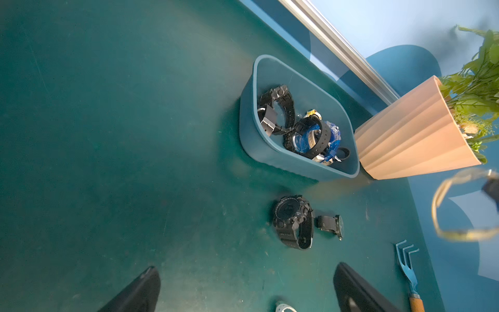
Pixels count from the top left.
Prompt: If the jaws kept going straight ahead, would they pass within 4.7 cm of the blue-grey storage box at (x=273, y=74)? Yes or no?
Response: no

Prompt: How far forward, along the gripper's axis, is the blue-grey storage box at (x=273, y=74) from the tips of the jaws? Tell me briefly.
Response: 26.2 cm or so.

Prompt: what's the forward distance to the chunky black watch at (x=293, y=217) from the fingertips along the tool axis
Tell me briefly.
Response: Approximately 11.3 cm.

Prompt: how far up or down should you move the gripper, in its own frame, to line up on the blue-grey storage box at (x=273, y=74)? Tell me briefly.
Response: Go 8.1 cm up.

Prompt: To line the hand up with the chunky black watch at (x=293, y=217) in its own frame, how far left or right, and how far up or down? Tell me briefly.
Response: It's 6.2 cm to the right and 7.6 cm down.

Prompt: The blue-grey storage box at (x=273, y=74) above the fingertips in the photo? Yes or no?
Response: Yes.

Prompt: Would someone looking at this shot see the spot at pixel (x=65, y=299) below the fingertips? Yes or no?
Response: Yes.

